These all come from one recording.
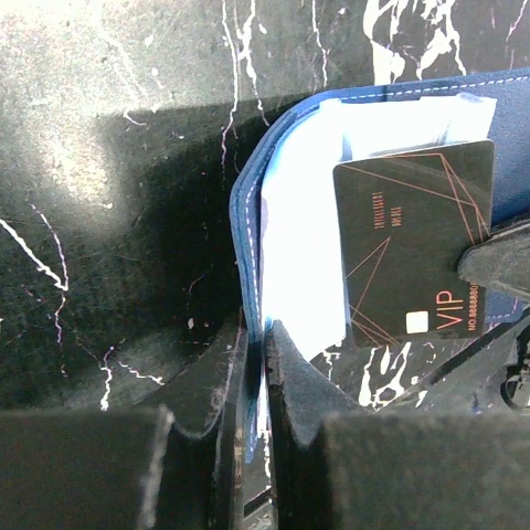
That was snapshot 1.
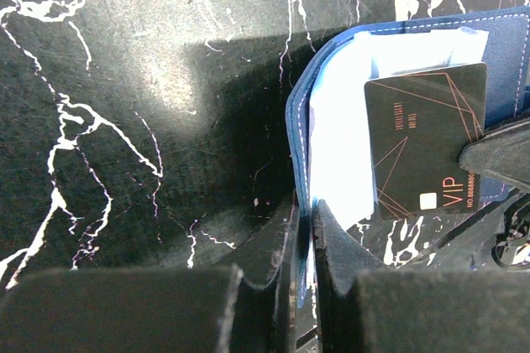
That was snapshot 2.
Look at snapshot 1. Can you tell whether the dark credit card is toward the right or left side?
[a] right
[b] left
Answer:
[a]
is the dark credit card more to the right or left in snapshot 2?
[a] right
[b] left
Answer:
[a]
